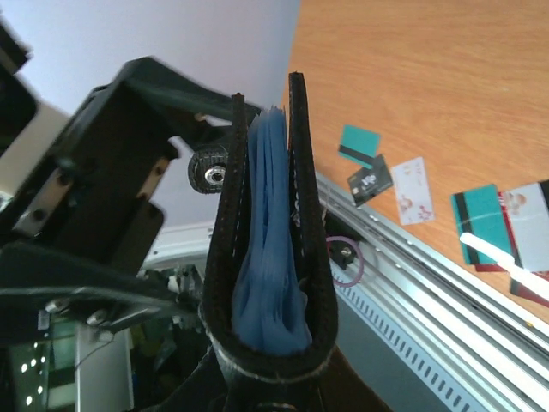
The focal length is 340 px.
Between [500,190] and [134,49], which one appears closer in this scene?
[500,190]

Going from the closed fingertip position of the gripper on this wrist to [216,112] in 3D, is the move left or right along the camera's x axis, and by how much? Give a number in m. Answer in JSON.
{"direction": "left", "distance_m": 0.027}

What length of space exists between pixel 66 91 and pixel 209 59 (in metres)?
0.280

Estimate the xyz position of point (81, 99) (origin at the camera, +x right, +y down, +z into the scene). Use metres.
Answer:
(-0.362, -0.198, 0.634)

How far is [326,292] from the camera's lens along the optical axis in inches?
2.38

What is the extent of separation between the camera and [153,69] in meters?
0.172

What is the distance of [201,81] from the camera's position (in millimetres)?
715

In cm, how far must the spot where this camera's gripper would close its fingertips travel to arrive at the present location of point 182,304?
4.5

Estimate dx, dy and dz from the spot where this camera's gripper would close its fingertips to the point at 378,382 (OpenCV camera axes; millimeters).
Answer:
(18, -2, -36)

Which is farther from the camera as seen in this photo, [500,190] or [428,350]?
[428,350]

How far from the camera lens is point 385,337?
1.643 ft

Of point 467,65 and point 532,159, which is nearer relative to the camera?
point 532,159

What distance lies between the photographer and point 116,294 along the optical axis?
4.95 inches

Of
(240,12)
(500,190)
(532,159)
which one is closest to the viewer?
(532,159)

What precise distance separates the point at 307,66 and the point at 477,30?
1.085 feet

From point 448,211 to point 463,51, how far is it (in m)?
0.189

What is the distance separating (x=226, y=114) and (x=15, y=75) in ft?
0.289

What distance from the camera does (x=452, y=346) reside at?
413 mm

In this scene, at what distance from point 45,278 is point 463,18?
0.471 m

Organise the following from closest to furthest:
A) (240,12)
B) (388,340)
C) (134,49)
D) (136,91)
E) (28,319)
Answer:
(136,91)
(388,340)
(134,49)
(240,12)
(28,319)

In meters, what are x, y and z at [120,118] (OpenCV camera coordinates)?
(-0.078, -0.044, 0.174)

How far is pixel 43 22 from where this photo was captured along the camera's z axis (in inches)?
21.92

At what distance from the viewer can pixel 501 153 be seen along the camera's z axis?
0.358 meters

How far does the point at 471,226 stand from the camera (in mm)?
389

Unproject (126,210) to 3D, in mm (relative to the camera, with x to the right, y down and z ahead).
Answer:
(-81, 4, 188)

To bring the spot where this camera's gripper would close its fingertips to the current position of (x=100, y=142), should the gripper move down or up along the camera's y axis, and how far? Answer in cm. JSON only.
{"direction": "up", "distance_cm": 6.4}

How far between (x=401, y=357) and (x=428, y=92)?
1.196ft
